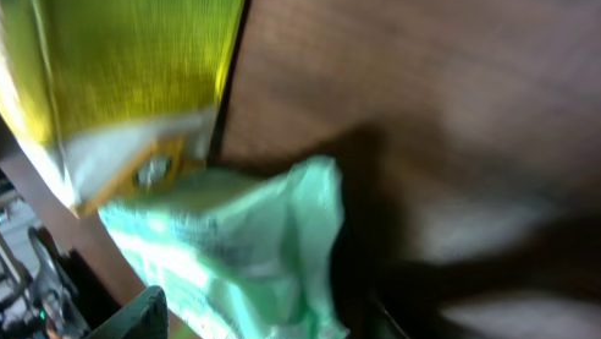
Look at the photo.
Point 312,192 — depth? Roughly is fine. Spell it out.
eight centimetres
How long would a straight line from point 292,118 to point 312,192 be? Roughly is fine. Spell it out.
two centimetres
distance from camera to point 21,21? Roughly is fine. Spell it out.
six centimetres
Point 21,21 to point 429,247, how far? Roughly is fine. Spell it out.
eight centimetres
